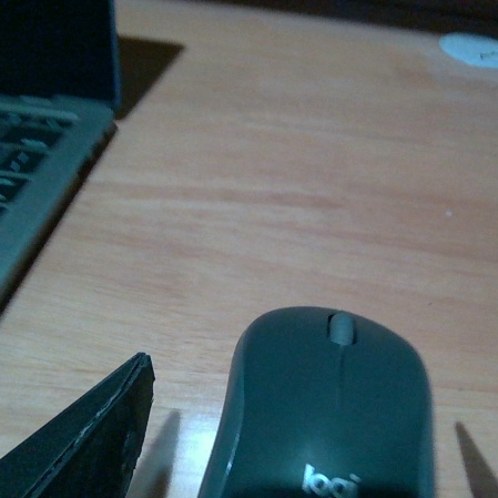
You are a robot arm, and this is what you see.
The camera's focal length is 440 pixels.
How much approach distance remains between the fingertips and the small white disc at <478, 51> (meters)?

Estimated 0.374m.

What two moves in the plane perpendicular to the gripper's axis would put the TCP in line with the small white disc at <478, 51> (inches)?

You'd move 6.3in to the right and 1.7in up.

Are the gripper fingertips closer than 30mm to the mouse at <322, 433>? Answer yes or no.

yes

